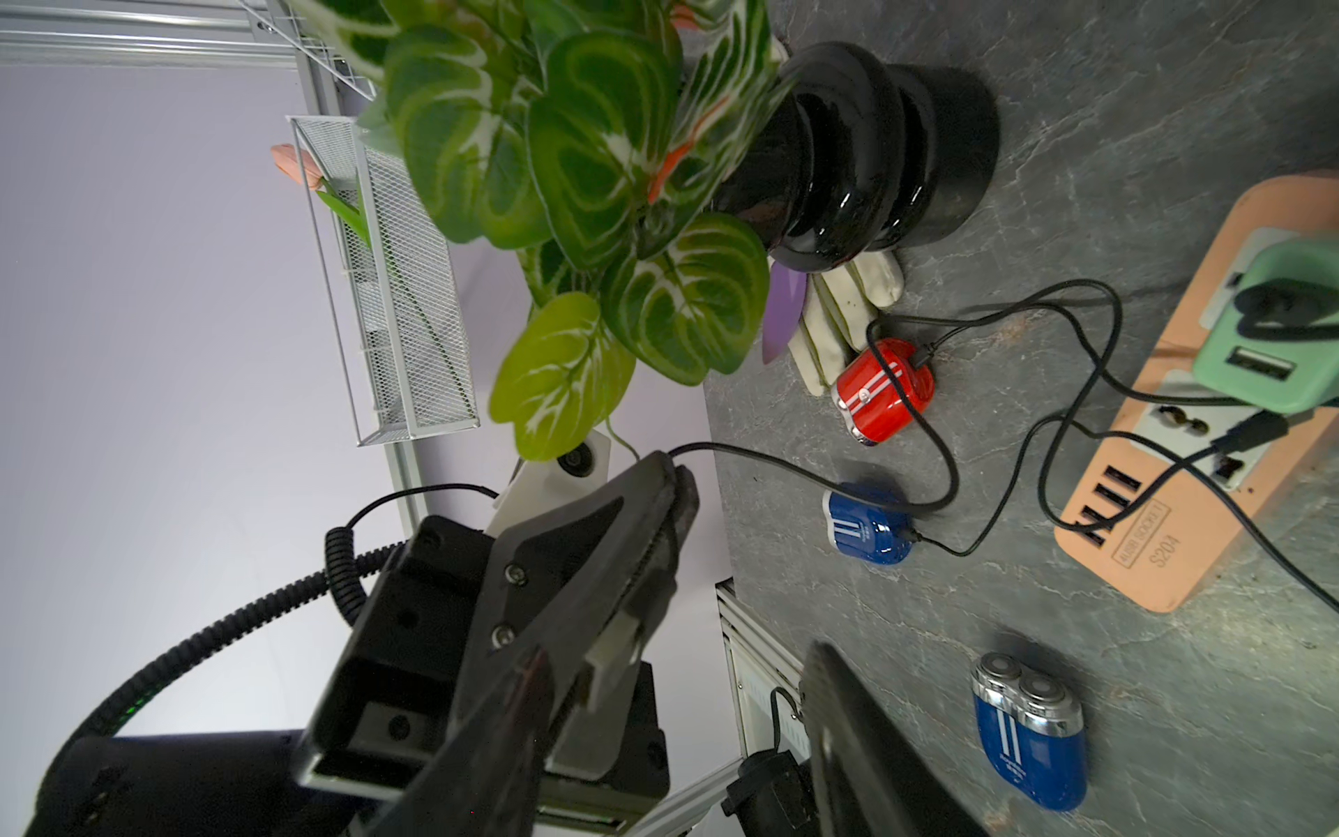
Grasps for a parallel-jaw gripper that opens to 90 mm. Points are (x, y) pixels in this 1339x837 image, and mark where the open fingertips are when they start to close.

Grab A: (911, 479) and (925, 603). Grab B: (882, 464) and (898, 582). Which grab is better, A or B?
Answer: B

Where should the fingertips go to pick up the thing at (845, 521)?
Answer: [[871, 471], [888, 568]]

